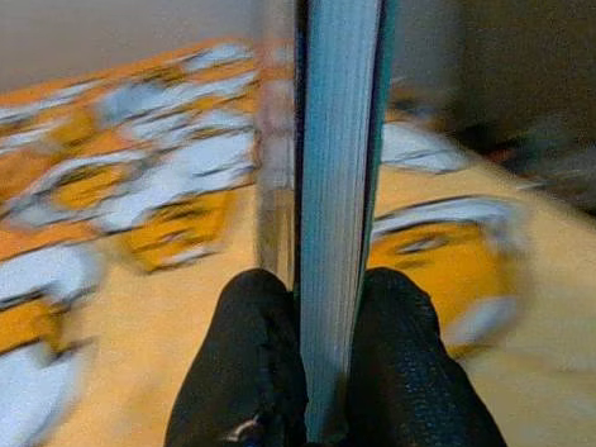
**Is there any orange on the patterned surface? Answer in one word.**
Yes

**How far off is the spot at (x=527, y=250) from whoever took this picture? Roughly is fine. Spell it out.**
Three hundred sixty-six millimetres

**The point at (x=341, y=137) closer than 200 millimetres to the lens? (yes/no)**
Yes

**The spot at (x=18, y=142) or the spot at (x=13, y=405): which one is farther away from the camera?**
The spot at (x=18, y=142)

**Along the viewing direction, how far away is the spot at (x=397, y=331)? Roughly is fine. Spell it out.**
Seventy-one millimetres

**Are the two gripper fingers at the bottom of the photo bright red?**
No, the gripper fingers are black.

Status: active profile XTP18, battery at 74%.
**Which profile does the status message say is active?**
Profile XTP18

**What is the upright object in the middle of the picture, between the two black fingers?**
It looks like a book seen edge-on, with its pages showing.

